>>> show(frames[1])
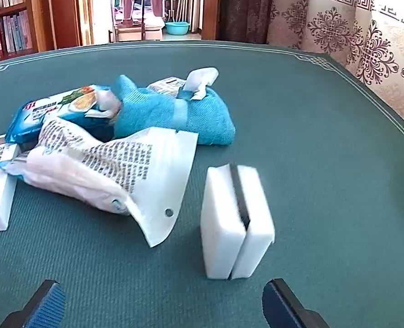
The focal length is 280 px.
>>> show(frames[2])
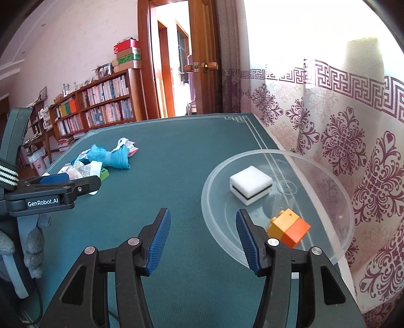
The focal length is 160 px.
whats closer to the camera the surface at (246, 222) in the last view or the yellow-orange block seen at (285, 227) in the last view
surface at (246, 222) in the last view

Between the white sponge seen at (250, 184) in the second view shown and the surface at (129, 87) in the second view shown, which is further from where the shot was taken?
surface at (129, 87) in the second view shown

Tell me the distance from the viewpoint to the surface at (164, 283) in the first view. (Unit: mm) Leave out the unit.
149

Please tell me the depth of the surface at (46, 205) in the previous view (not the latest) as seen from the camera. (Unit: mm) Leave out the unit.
182

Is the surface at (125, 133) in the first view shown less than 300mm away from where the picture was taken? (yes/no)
Yes

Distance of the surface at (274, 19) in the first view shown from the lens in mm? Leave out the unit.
860

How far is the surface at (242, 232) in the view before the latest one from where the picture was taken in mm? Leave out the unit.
127

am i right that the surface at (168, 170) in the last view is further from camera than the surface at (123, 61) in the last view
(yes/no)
No

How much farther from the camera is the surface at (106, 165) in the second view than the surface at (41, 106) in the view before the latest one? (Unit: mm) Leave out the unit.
84

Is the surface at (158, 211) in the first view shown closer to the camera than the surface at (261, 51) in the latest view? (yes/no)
Yes

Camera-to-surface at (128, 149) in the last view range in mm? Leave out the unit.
340

